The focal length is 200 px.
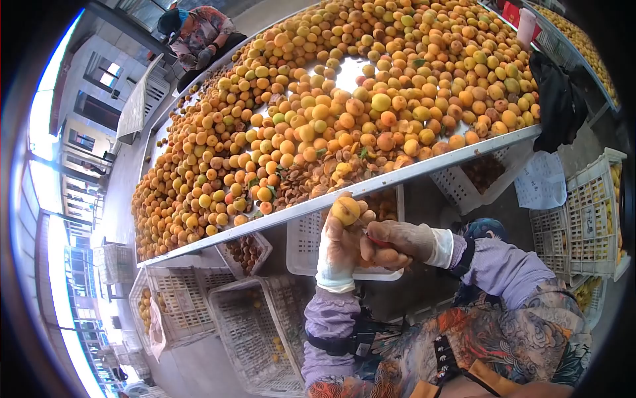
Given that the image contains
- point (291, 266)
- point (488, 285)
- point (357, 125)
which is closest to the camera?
point (488, 285)

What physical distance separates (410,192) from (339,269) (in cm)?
57.3

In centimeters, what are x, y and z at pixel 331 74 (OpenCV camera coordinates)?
(1.3, -40.7, 54.8)

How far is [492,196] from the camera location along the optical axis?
1.500 feet

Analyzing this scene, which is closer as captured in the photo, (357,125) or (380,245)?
(380,245)

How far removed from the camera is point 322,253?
324mm

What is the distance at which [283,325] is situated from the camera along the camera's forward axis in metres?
0.634

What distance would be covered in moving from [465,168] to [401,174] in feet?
1.688

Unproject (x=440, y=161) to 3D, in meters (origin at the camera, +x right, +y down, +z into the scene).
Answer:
(0.231, -0.087, 0.360)

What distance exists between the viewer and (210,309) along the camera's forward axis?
0.701m

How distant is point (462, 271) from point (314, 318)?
0.268 meters

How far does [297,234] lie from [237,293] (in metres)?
0.505

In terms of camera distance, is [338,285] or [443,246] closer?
[443,246]

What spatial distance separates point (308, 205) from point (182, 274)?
29.35 inches

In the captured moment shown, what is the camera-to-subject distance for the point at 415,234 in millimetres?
286

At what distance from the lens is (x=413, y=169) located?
377 mm

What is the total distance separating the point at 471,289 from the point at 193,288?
1.009 metres

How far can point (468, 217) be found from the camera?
681mm

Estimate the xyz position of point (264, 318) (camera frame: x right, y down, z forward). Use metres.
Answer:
(-0.326, 0.603, 0.911)

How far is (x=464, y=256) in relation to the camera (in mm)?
267

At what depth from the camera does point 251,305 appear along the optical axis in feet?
2.931

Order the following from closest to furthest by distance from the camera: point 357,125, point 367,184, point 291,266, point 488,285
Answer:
point 488,285, point 367,184, point 357,125, point 291,266

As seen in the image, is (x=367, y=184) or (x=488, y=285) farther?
(x=367, y=184)
